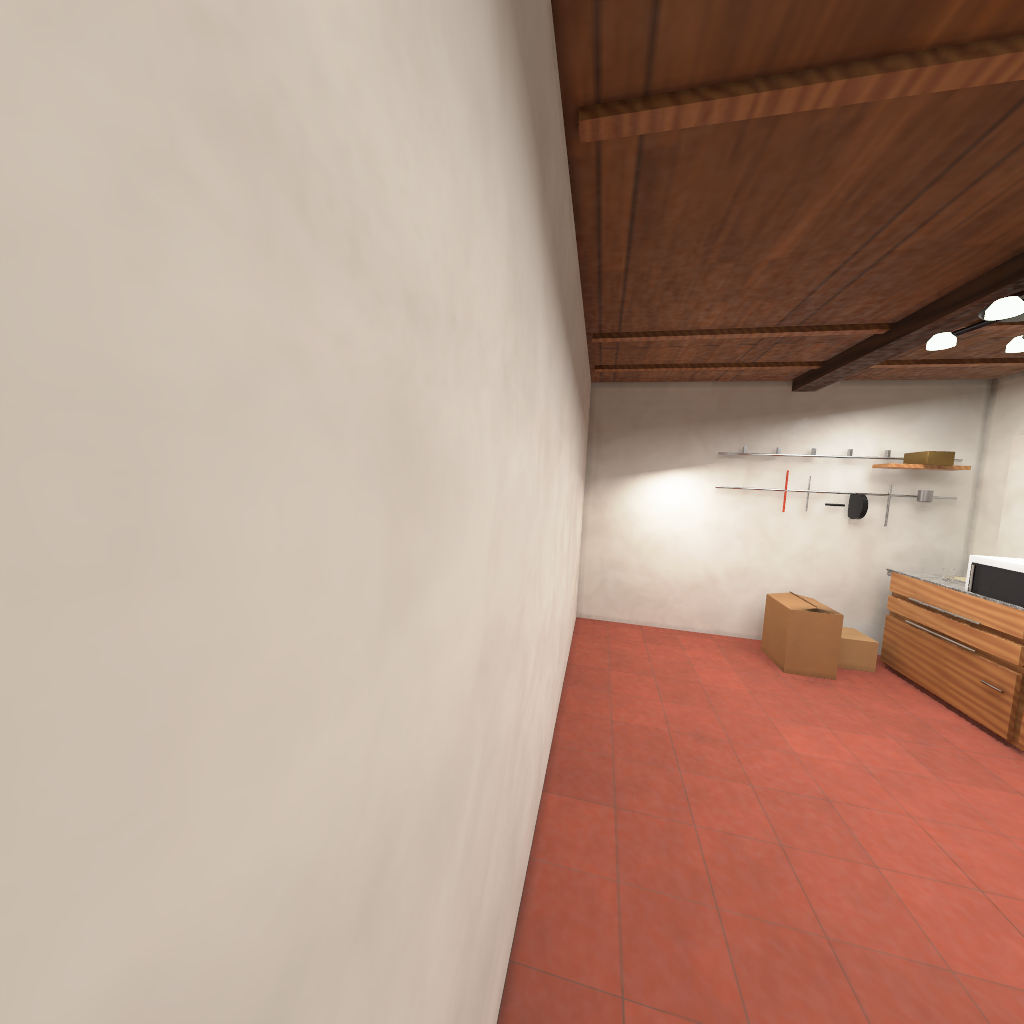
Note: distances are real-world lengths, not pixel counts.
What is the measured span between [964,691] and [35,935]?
14.799 feet

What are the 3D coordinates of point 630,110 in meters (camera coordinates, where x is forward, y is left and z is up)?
(1.140, -0.349, 1.184)

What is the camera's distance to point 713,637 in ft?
13.55

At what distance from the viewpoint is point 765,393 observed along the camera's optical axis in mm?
3951

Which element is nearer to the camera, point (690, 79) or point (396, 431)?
point (396, 431)

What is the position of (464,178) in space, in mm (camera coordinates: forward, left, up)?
(486, 60, 419)

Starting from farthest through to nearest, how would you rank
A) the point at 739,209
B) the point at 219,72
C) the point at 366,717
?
the point at 739,209
the point at 366,717
the point at 219,72

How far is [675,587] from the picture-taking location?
427.7cm

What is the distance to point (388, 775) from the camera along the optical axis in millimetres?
397

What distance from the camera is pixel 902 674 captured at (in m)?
3.42

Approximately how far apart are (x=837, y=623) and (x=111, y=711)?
4353 millimetres

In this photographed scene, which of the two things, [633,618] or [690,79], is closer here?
[690,79]

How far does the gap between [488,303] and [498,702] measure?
799 millimetres

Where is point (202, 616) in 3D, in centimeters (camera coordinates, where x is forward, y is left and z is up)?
(19.7, 15.8, -5.3)

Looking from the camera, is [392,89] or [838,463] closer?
[392,89]

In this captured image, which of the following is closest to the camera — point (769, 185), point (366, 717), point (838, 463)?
point (366, 717)

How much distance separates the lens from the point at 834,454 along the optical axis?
3851 millimetres

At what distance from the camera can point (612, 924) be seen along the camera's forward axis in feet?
4.54

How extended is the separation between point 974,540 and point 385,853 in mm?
5467

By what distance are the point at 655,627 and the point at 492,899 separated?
379.4cm

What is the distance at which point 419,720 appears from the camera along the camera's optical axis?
1.516ft

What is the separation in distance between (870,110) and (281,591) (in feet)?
6.37

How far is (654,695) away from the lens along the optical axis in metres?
2.92
